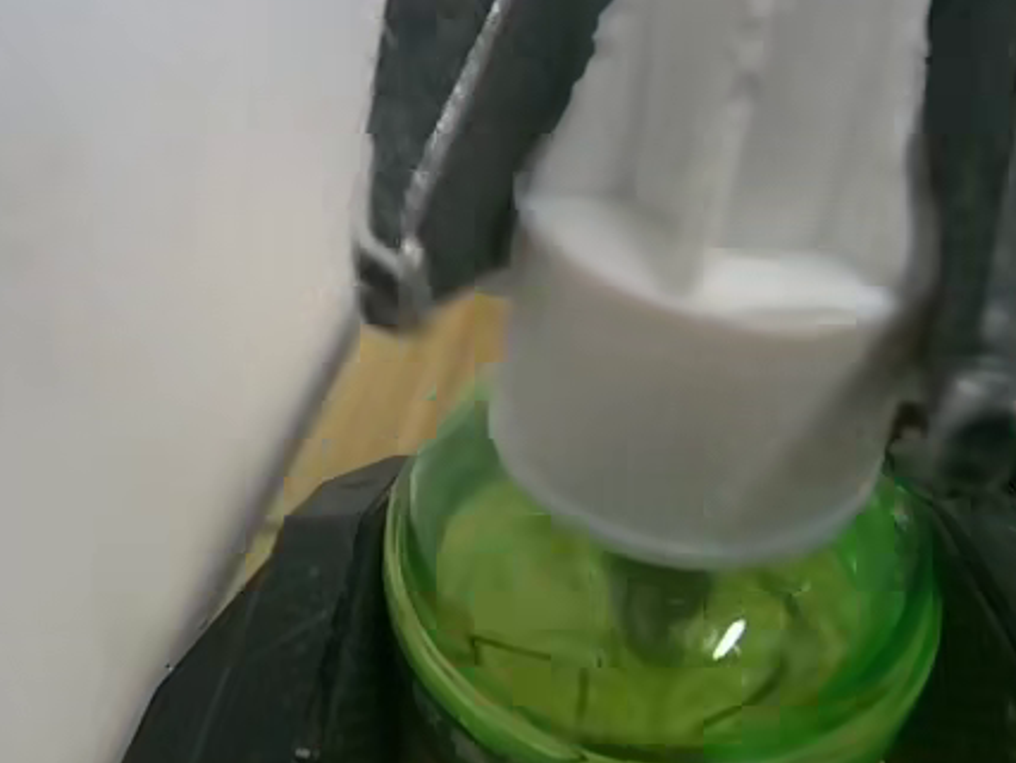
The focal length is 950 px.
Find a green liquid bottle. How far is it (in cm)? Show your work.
Position in the image: (657, 697)
Endpoints: (396, 634), (897, 733)
Span in the image = √((897 - 396)² + (733 - 634)²) = 511 px
Real span ≈ 3.6 cm
Distance = focal length × real span / span in the image = 950 × 3.6 / 511 = 6.7 cm
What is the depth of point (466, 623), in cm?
6.5
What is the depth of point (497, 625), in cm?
6.4
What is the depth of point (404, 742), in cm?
7.3
